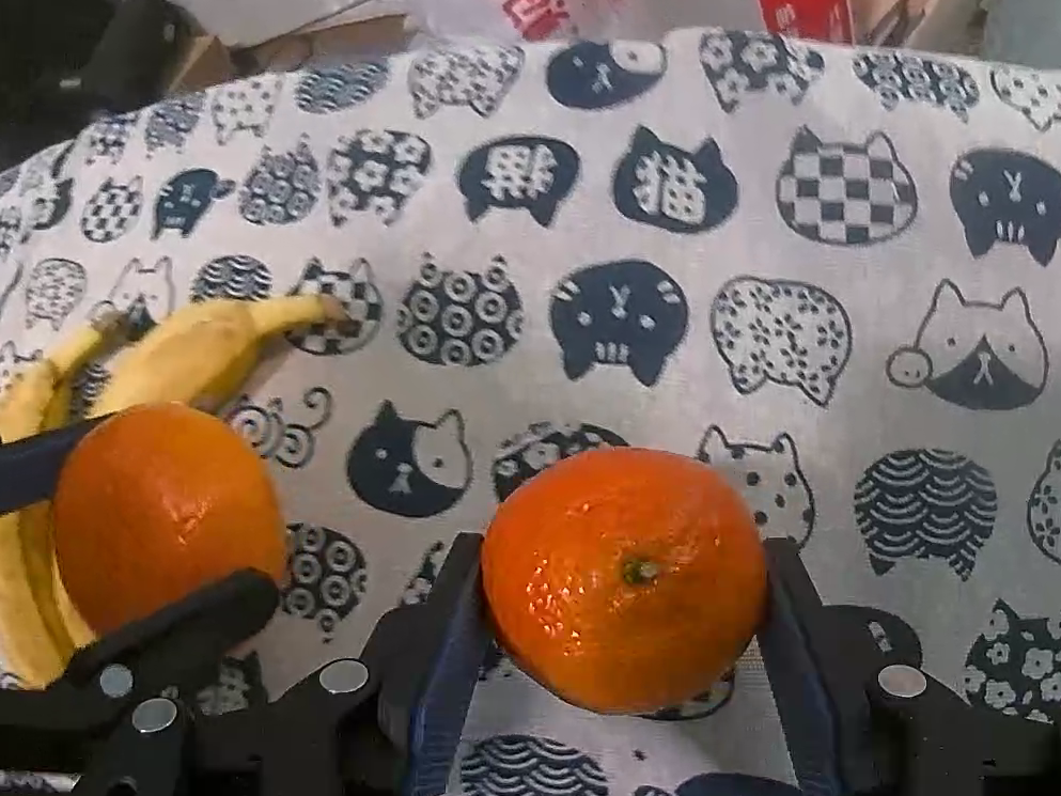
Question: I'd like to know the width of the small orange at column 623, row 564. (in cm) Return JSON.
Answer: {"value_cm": 4.3}

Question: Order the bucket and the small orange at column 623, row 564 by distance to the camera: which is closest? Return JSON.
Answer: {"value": "small orange"}

